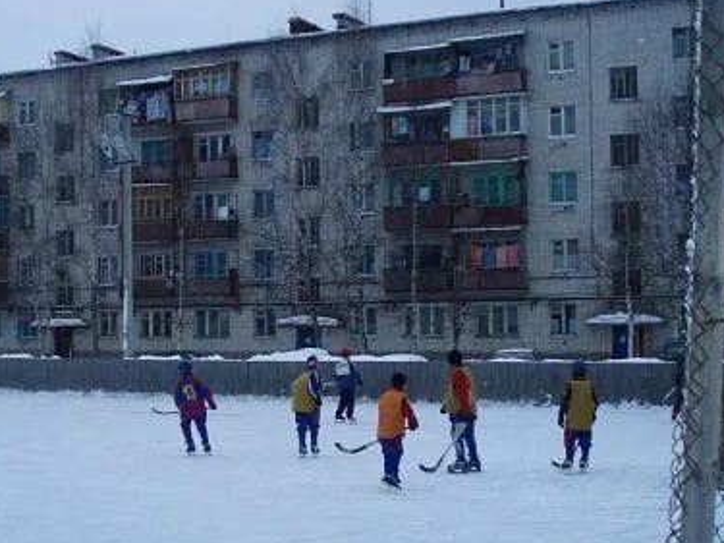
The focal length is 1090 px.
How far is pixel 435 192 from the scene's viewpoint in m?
43.4

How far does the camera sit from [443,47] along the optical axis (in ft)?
141

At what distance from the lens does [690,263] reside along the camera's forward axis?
3308mm

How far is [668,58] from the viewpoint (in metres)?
39.8

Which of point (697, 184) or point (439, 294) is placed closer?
point (697, 184)

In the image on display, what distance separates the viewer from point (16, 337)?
49251mm

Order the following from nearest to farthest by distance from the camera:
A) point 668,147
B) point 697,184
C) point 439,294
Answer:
1. point 697,184
2. point 668,147
3. point 439,294

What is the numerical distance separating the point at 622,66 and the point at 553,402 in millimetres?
18252

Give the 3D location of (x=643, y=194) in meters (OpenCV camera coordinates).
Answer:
(9.38, -2.56, 37.25)

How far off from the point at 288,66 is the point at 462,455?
3233 centimetres

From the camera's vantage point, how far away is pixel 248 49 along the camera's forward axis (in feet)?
153

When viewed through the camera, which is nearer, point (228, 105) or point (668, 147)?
point (668, 147)

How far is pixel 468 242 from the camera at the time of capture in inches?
1687

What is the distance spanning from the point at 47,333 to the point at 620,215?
83.3 ft

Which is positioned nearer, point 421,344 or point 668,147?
point 668,147

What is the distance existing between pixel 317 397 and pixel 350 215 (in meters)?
26.6

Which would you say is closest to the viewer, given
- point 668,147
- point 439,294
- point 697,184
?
point 697,184

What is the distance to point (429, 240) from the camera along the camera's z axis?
4333 centimetres

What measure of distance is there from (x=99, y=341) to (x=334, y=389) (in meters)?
21.9

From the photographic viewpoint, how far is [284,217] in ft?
147

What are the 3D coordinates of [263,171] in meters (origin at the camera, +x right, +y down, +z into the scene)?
(-4.14, -4.21, 45.98)

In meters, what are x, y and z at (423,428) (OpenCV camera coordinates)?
(1.21, 3.07, 21.43)

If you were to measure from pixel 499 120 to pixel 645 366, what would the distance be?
18.3 metres
